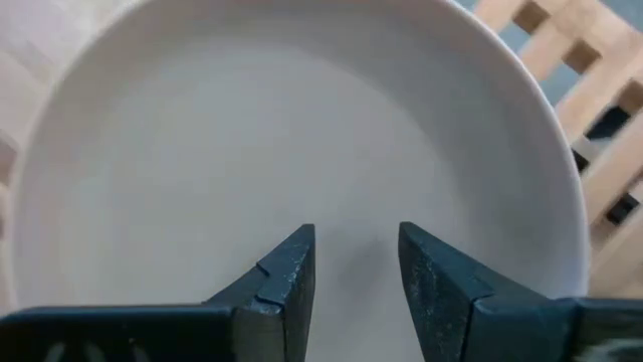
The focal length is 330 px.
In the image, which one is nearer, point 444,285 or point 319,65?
point 444,285

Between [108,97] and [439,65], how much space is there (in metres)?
0.127

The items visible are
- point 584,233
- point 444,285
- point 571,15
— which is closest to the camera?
point 444,285

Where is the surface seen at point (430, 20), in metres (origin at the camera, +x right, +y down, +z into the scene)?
(0.038, -0.059, 0.119)

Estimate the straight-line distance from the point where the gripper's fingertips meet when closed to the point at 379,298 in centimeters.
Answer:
3.4

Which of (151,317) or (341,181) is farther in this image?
(341,181)

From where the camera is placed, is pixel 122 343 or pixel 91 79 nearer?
pixel 122 343

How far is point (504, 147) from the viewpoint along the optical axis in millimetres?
122

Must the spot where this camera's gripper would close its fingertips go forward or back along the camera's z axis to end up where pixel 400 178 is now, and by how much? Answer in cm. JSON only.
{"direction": "forward", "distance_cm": 2.2}

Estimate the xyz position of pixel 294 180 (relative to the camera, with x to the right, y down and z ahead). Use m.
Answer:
(-0.013, 0.000, 0.134)

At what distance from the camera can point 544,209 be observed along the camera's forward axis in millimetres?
118

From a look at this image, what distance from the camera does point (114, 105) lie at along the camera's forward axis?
0.124 meters

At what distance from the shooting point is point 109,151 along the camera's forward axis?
5.02 inches

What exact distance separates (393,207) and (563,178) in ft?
0.196

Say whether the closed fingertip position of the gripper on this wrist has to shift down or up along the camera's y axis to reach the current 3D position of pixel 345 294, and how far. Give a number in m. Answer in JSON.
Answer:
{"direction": "down", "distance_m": 0.025}

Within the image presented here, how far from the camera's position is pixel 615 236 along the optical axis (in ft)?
0.443

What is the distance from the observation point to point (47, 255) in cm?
11.8

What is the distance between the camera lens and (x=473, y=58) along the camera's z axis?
11.9 cm

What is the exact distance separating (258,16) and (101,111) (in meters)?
0.070

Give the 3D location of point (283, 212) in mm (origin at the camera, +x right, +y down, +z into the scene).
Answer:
(-18, 13, 134)

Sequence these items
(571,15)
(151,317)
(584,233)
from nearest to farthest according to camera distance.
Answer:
(151,317)
(584,233)
(571,15)

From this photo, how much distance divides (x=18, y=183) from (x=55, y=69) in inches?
11.99

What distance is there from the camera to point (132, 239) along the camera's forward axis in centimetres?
12.8

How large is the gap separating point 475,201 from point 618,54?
3.42 inches

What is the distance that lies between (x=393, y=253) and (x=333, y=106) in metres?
0.064

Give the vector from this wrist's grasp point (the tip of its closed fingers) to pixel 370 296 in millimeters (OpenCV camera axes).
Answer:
(6, 26, 18)

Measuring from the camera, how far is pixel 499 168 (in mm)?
124
